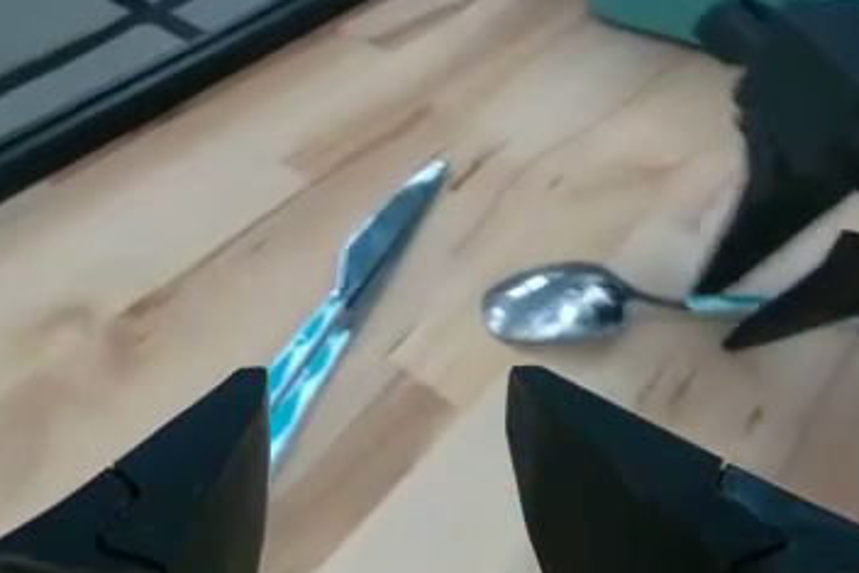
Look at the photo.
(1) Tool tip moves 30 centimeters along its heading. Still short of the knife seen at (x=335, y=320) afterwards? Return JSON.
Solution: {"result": false}
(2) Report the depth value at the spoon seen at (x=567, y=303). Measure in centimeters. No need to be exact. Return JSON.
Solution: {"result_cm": 32}
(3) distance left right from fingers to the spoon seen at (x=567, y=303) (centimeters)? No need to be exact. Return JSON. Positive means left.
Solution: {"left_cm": -9}
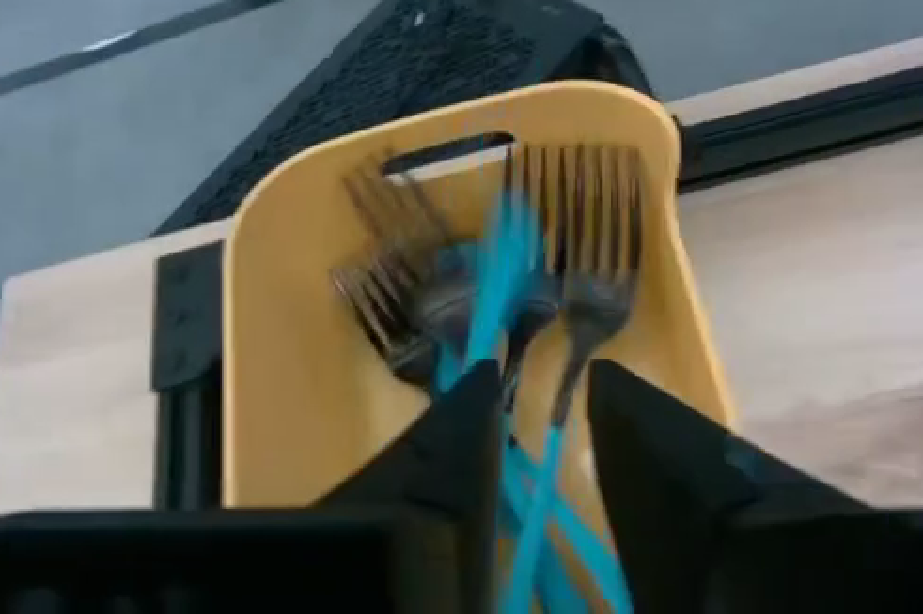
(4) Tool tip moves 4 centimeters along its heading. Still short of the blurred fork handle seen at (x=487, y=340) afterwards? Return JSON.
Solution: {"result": true}
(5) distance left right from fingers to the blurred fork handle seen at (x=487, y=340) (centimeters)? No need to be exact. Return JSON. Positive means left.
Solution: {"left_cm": 1}
